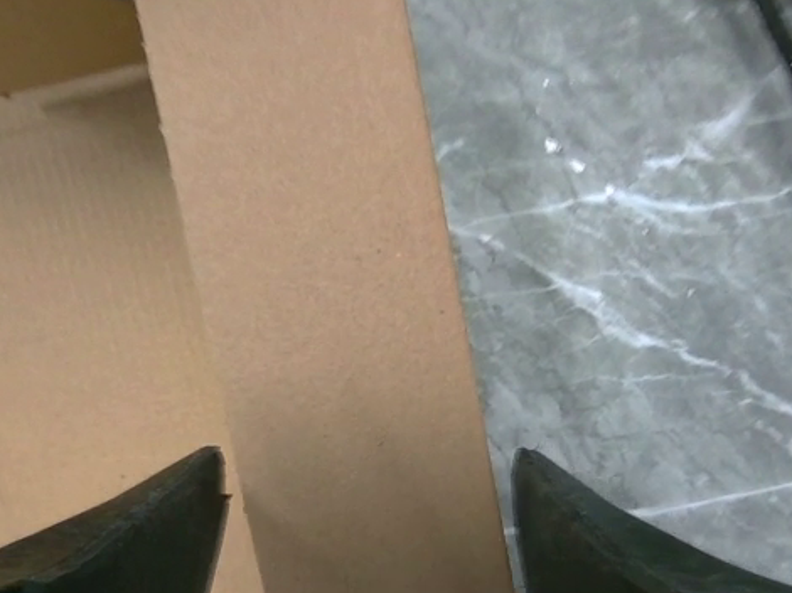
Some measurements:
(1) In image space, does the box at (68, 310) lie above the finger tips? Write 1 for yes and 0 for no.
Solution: 1
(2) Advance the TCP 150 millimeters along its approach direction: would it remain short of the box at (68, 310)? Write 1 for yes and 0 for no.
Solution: 0
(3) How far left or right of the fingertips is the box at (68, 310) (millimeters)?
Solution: left 100
